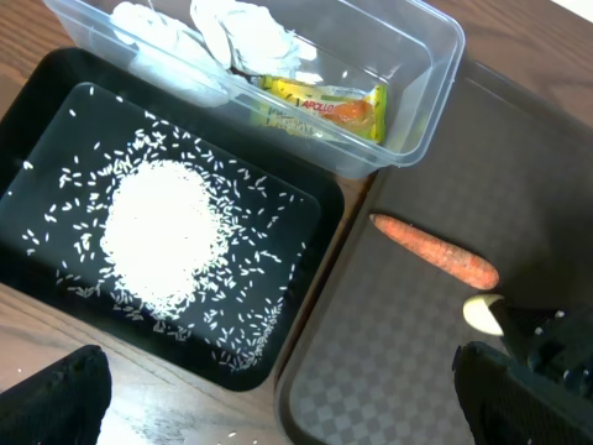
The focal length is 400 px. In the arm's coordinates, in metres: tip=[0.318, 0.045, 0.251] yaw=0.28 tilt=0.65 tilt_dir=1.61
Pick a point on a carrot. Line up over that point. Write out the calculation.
Carrot: at (445, 255)
Spot straight below the gripper: (224, 311)
Gap right in the image ≈ 0.203 m
Gap up in the image ≈ 0.052 m
Image right, in the arm's axes = (cos(yaw), sin(yaw)) = (cos(0.28), sin(0.28)) = (0.961, 0.276)
Image up, in the arm's axes = (-sin(yaw), cos(yaw)) = (-0.276, 0.961)
Move = gap right * image right + gap up * image up = 0.203 * (0.961, 0.276) + 0.052 * (-0.276, 0.961) = (0.181, 0.106) m
Target = tip + move = (0.318, 0.045) + (0.181, 0.106) = (0.499, 0.151) m
Length of the move = sqrt(0.181^2 + 0.106^2) = 0.210 m
Lined up before moving (within 0.02 m)? 0.210 >= 0.02, so no
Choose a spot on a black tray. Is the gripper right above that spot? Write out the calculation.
Black tray: at (83, 105)
Spot straight below the gripper: (224, 311)
Gap right in the image ≈ -0.130 m
Gap up in the image ≈ 0.177 m
Image right, in the arm's axes = (cos(yaw), sin(yaw)) = (cos(0.28), sin(0.28)) = (0.961, 0.276)
Image up, in the arm's axes = (-sin(yaw), cos(yaw)) = (-0.276, 0.961)
Move = gap right * image right + gap up * image up = -0.130 * (0.961, 0.276) + 0.177 * (-0.276, 0.961) = (-0.174, 0.134) m
Target = tip + move = (0.318, 0.045) + (-0.174, 0.134) = (0.144, 0.179) m
Length of the move = sqrt((-0.174)^2 + 0.134^2) = 0.220 m
Lined up (within 0.02 m)? 0.220 >= 0.02, so no
